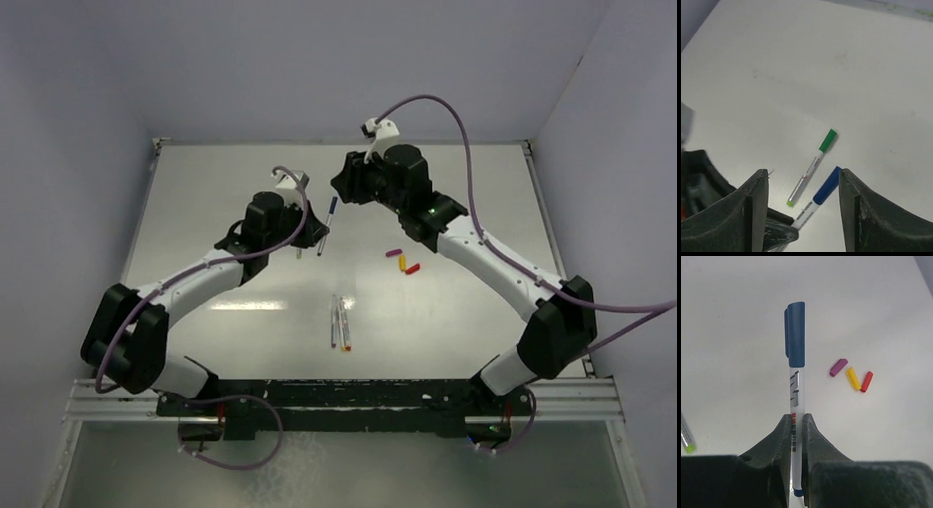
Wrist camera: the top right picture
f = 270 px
How far does the arm still need to advance before the fingertips are even with the blue-capped pen @ x=811, y=208 in metres? Reply in plain English.
Roughly 0.033 meters.
Lateral shift needed to align the end effector with the blue-capped pen @ x=811, y=208 in metres? Reply in plain English.
Something like 0.007 meters to the right.
